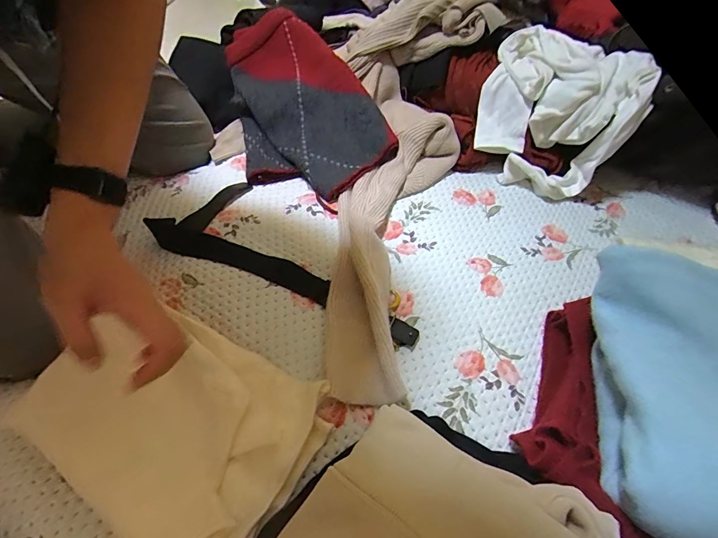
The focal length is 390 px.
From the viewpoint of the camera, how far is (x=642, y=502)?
0.965 ft

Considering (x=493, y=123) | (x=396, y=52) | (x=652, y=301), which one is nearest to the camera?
(x=652, y=301)

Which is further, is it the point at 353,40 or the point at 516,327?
the point at 353,40

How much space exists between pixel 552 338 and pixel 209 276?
451 millimetres

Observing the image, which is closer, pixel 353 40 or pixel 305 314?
pixel 305 314

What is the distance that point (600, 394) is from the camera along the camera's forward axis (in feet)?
1.323

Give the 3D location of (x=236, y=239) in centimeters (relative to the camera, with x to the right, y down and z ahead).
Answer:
(-17.8, -4.3, 56.3)

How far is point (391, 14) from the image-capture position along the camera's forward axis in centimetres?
75.7

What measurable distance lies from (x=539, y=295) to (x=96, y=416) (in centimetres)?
53.6

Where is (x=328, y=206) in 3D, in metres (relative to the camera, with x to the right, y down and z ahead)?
(-0.049, -0.100, 0.615)

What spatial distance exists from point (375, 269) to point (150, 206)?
0.381 metres

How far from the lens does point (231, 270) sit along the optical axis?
20.53 inches

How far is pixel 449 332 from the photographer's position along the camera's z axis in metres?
0.494

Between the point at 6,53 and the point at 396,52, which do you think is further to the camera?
the point at 396,52

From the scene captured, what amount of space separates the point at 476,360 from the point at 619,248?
20.6cm

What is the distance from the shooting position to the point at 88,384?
0.368m

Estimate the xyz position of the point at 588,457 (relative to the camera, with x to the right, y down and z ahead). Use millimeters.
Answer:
(208, 171, 349)

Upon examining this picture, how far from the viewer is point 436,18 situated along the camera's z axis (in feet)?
2.318

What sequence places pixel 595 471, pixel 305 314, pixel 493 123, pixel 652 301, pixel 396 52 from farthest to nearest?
pixel 396 52 > pixel 493 123 > pixel 305 314 > pixel 652 301 > pixel 595 471

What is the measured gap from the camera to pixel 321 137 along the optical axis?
65.4cm

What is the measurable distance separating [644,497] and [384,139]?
0.549 m

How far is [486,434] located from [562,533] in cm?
18.7

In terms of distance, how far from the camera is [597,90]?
2.179 ft
